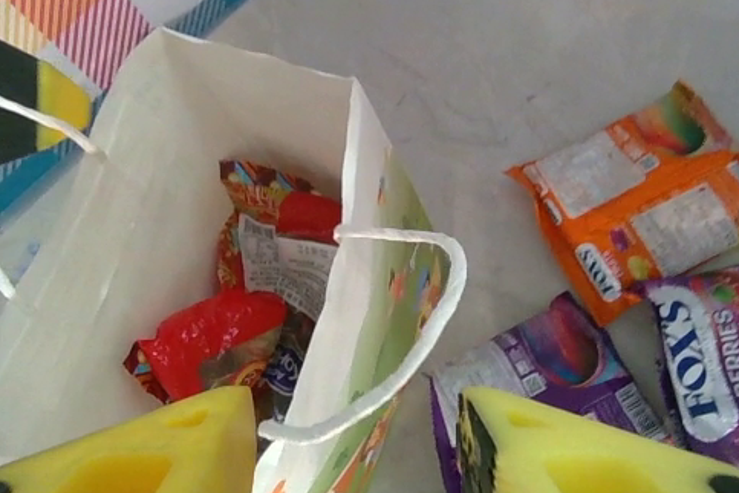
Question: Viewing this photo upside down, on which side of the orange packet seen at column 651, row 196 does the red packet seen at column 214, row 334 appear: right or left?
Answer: Right

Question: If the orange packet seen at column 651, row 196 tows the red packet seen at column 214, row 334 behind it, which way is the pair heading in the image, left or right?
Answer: Right

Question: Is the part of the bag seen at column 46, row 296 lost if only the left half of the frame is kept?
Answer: No

